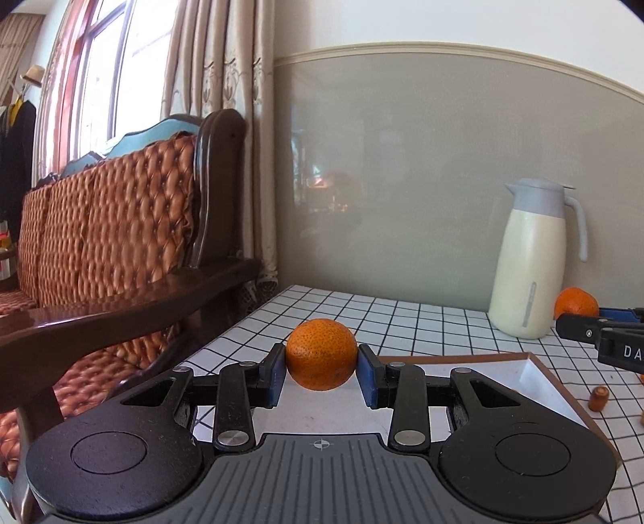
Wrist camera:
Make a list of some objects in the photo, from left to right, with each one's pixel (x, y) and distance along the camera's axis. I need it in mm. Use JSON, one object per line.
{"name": "brown leather sofa", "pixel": [125, 267], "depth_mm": 596}
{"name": "beige curtain", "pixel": [221, 52], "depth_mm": 558}
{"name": "white tray", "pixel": [342, 409], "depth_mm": 299}
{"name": "white thermos jug", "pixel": [528, 280], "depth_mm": 408}

